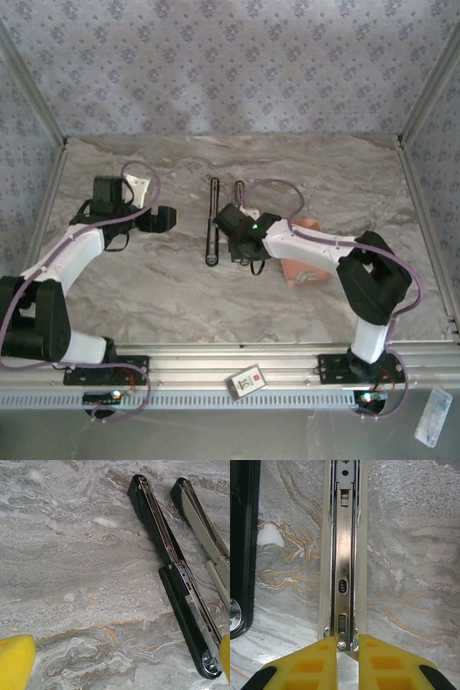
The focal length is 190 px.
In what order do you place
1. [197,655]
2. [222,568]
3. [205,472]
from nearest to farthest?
[197,655], [222,568], [205,472]

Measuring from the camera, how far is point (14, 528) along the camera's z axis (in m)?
0.225

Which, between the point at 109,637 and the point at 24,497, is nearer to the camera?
the point at 109,637

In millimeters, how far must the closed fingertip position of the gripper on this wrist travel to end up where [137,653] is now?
136

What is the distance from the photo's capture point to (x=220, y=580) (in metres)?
0.272

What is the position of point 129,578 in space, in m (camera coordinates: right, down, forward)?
(0.020, 0.005, 0.243)

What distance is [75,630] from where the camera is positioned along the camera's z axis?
0.679 ft

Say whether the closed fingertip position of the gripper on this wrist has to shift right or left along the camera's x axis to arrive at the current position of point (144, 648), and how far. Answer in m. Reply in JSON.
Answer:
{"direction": "right", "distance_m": 0.029}

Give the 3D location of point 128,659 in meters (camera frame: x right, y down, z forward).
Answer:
(0.016, 0.095, 0.211)

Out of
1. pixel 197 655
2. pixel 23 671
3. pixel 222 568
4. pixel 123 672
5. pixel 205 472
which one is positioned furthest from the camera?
pixel 205 472

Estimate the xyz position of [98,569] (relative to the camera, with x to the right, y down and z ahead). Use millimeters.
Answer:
(-20, -7, 237)

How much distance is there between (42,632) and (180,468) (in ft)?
1.153

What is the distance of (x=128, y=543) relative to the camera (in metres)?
0.259

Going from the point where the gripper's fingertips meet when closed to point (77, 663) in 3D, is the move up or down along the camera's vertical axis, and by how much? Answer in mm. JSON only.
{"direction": "down", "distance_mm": 58}

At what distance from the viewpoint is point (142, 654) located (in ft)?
0.711

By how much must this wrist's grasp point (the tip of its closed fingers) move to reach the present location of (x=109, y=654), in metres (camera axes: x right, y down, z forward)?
(-0.013, 0.053, 0.115)

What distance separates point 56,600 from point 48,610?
0.043 ft

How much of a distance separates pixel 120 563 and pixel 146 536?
2.40 inches

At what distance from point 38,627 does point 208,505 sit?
33.3cm

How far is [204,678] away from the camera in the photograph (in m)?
0.226

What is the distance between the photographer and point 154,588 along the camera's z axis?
248 millimetres

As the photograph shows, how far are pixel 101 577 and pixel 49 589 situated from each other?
0.201 ft

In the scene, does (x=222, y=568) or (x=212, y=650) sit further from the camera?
(x=222, y=568)

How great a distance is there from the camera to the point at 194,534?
0.297 m

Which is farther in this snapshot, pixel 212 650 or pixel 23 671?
pixel 212 650

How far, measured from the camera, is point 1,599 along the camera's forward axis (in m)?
0.199

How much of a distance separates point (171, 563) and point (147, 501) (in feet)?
0.304
